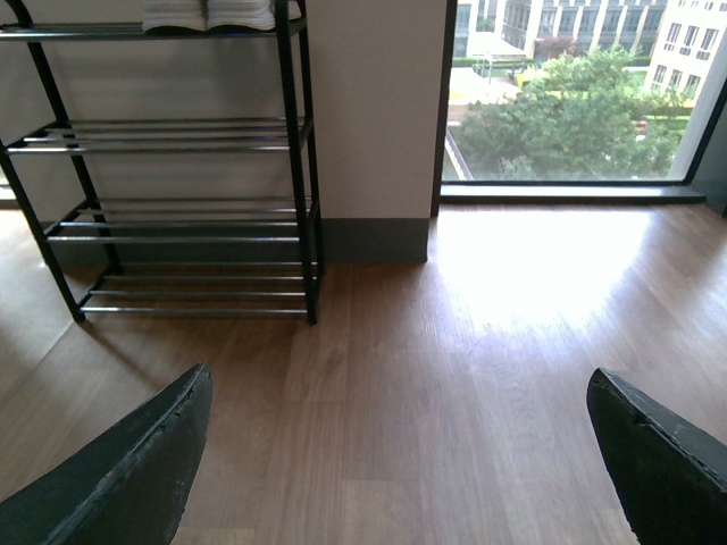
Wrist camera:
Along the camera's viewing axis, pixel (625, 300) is 97.5 cm out.
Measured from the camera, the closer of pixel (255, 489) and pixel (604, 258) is pixel (255, 489).
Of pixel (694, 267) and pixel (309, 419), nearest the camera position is pixel (309, 419).
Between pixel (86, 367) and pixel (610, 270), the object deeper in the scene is pixel (610, 270).
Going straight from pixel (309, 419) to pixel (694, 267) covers 99.6 cm.
